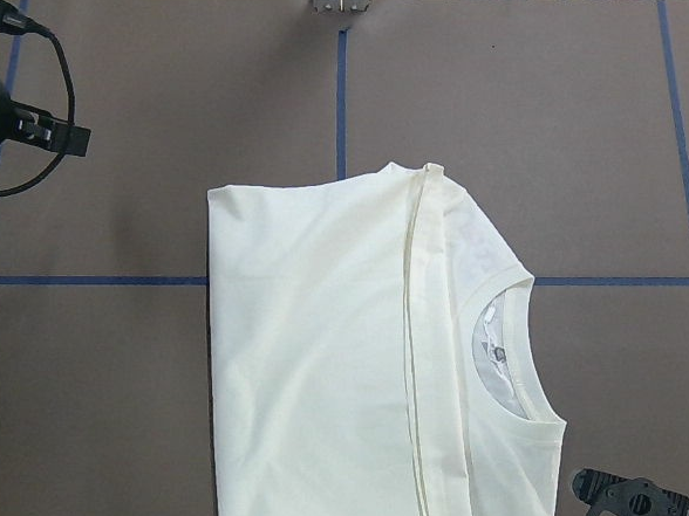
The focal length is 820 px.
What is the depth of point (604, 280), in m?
0.901
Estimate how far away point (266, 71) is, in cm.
99.6
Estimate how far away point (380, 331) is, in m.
0.871
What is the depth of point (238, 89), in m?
0.987
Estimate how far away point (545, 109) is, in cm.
98.1
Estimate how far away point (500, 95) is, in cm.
98.5
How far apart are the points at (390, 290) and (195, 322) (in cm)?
21.4
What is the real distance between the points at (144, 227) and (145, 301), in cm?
9.5
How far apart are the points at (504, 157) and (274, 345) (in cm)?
35.8
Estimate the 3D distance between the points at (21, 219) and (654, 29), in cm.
79.9
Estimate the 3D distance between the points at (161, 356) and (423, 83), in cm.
45.8
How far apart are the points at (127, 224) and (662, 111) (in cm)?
64.5
